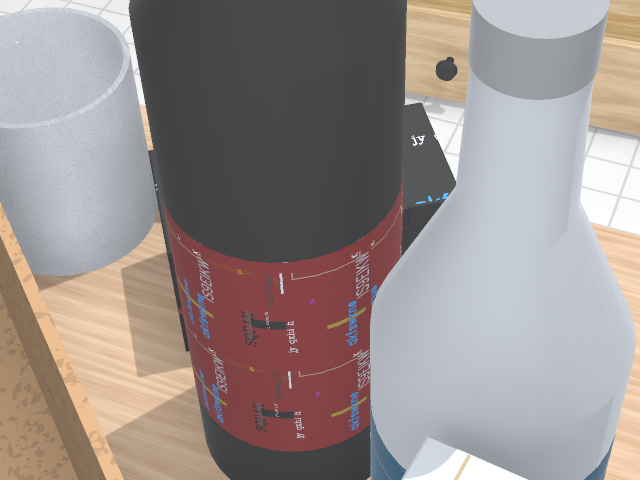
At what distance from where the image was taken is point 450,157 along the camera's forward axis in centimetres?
155.5

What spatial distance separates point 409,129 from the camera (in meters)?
0.585

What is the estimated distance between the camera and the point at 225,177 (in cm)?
39.2

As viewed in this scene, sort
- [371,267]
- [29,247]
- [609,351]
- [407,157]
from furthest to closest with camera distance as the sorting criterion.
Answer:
[29,247], [407,157], [371,267], [609,351]

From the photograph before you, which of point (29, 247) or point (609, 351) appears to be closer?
point (609, 351)

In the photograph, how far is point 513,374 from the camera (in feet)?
1.060

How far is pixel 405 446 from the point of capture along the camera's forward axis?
358mm

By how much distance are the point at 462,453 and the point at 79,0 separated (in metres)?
1.586

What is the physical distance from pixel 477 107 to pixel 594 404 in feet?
0.316

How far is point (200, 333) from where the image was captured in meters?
0.471

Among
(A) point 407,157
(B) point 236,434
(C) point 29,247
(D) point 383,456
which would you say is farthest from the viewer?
(C) point 29,247

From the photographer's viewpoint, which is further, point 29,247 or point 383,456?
point 29,247

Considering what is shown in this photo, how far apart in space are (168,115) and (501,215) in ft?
0.425

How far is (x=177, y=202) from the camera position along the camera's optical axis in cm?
42.0

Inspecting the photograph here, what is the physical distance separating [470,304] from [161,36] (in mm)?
126

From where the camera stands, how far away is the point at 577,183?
0.993 feet

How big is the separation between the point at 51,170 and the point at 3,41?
8.6 centimetres

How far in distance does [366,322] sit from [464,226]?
15.0 cm

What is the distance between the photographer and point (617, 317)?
33.7 centimetres

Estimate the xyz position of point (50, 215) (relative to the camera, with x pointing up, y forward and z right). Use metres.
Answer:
(0.012, 0.593, -0.129)

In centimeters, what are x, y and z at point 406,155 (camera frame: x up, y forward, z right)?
(3.9, 57.3, 4.0)

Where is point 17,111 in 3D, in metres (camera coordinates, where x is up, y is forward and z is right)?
(0.067, 0.647, -0.158)

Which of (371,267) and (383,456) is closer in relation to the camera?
(383,456)
